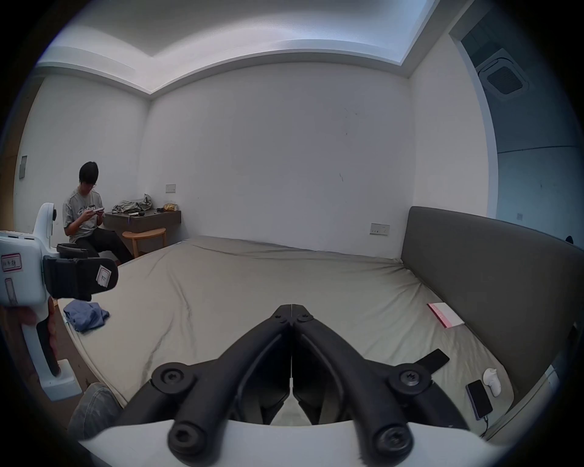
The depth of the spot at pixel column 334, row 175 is 1.35 metres.
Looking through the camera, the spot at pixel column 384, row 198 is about 1.32 metres away.
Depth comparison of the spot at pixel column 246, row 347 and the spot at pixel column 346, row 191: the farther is the spot at pixel column 346, row 191.
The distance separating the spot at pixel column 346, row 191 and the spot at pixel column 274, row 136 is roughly 0.78 metres.
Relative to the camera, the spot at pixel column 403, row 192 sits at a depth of 1.27 metres.
